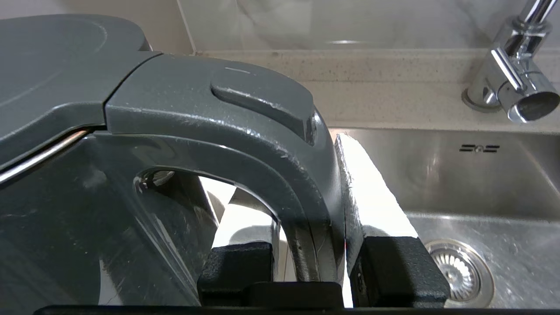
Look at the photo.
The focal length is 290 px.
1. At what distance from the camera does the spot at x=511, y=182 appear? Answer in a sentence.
The scene depth at the spot at x=511, y=182 is 38.1 centimeters.
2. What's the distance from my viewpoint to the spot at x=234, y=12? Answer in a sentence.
The spot at x=234, y=12 lies at roughly 36.4 centimeters from the camera.
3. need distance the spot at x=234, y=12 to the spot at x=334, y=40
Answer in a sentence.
A string stretched from the spot at x=234, y=12 to the spot at x=334, y=40 would measure 13.5 centimeters.
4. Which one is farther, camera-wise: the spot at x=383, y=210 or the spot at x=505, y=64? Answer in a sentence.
Comparing the spot at x=383, y=210 with the spot at x=505, y=64, the object at greater depth is the spot at x=505, y=64.
